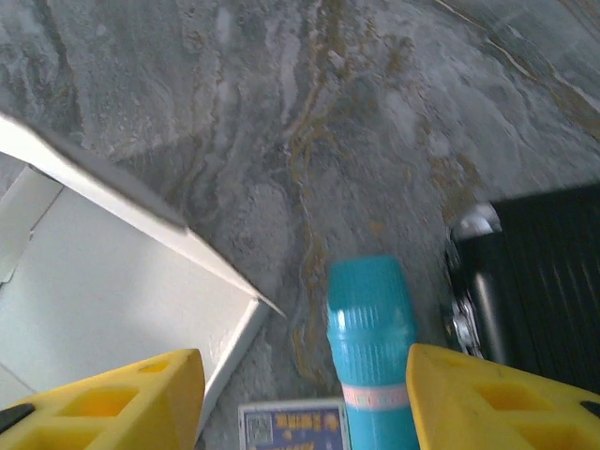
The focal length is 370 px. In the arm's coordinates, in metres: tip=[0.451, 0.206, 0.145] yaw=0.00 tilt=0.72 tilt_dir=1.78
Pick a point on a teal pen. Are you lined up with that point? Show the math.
Teal pen: at (372, 338)
Where the gripper would land, going straight down: (337, 343)
Offset right in the picture ≈ 0.017 m
Offset up in the picture ≈ 0.002 m
Picture right, in the arm's axes = (cos(yaw), sin(yaw)) = (cos(0.00), sin(0.00)) = (1.000, 0.000)
Picture up, in the arm's axes = (-sin(yaw), cos(yaw)) = (0.000, 1.000)
Move = offset right · picture right + offset up · picture up = 0.017 · (1.000, 0.000) + 0.002 · (0.000, 1.000) = (0.017, 0.002) m
Goal = tip + move = (0.451, 0.206) + (0.017, 0.002) = (0.468, 0.208) m
Length of the move = √(0.017² + 0.002²) = 0.017 m
Lined up (within 0.02 m)? 0.017 < 0.02, so yes
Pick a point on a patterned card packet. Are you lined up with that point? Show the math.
Patterned card packet: at (292, 425)
Where the gripper would land, going straight down: (337, 343)
Offset right in the picture ≈ -0.028 m
Offset up in the picture ≈ -0.043 m
Picture right, in the arm's axes = (cos(yaw), sin(yaw)) = (cos(0.00), sin(0.00)) = (1.000, 0.000)
Picture up, in the arm's axes = (-sin(yaw), cos(yaw)) = (0.000, 1.000)
Move = offset right · picture right + offset up · picture up = -0.028 · (1.000, 0.000) + (-0.043) · (0.000, 1.000) = (-0.028, -0.043) m
Goal = tip + move = (0.451, 0.206) + (-0.028, -0.043) = (0.423, 0.163) m
Length of the move = √((-0.028)² + (-0.043)²) = 0.051 m
Lined up (within 0.02 m)? 0.051 ≥ 0.02, so no
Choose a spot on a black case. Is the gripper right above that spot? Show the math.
Black case: at (539, 272)
Where the gripper would land, going straight down: (337, 343)
Offset right in the picture ≈ 0.083 m
Offset up in the picture ≈ 0.027 m
Picture right, in the arm's axes = (cos(yaw), sin(yaw)) = (cos(0.00), sin(0.00)) = (1.000, 0.000)
Picture up, in the arm's axes = (-sin(yaw), cos(yaw)) = (0.000, 1.000)
Move = offset right · picture right + offset up · picture up = 0.083 · (1.000, 0.000) + 0.027 · (0.000, 1.000) = (0.083, 0.027) m
Goal = tip + move = (0.451, 0.206) + (0.083, 0.027) = (0.534, 0.233) m
Length of the move = √(0.083² + 0.027²) = 0.087 m
Lined up (within 0.02 m)? 0.087 ≥ 0.02, so no
